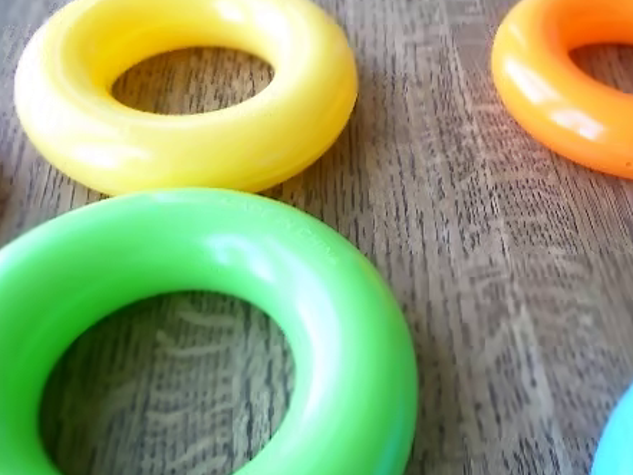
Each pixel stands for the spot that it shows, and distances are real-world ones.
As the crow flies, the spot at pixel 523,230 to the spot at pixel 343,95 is 5.8 centimetres.
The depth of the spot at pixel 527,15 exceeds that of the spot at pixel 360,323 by 7.9 centimetres.
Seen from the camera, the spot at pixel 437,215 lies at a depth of 18.4 centimetres.
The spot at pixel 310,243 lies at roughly 14.5 centimetres from the camera.
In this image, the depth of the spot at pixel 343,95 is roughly 19.9 centimetres.
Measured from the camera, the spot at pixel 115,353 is 16.0 centimetres away.
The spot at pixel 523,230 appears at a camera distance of 17.8 centimetres.
